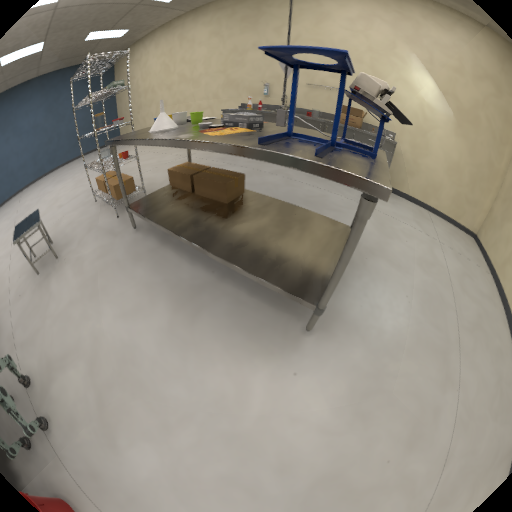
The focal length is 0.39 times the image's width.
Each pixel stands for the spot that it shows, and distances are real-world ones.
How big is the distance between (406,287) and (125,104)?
9.285 metres

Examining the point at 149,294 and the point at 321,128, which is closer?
the point at 149,294

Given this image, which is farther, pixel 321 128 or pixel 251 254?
pixel 321 128

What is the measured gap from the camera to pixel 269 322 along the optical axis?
3.621ft

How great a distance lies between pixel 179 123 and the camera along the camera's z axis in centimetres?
118.6

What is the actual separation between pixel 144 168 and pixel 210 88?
242.4 cm

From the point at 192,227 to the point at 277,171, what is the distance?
209.6 centimetres

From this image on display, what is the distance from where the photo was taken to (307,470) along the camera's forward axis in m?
0.506

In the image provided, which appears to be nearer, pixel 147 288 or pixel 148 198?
pixel 147 288

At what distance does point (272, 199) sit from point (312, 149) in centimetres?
102.8

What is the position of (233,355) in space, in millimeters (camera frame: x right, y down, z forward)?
(-115, 510, 947)

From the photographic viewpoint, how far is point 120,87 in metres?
1.147

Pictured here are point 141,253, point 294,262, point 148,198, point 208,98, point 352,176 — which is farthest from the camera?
point 208,98

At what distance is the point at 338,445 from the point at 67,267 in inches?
91.67

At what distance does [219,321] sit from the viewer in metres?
1.090

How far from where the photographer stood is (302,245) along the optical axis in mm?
1226

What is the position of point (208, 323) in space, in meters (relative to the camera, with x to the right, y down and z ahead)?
(-0.268, 0.380, 1.075)

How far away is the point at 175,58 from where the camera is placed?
3105 millimetres

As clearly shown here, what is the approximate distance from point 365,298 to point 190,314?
115.3 cm

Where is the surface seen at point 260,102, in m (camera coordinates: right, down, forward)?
(0.084, -2.881, 3.033)

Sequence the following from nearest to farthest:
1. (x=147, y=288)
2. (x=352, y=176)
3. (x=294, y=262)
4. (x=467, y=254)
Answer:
1. (x=352, y=176)
2. (x=294, y=262)
3. (x=147, y=288)
4. (x=467, y=254)

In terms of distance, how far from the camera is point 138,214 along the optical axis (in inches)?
56.65

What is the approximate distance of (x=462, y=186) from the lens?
193.9 cm
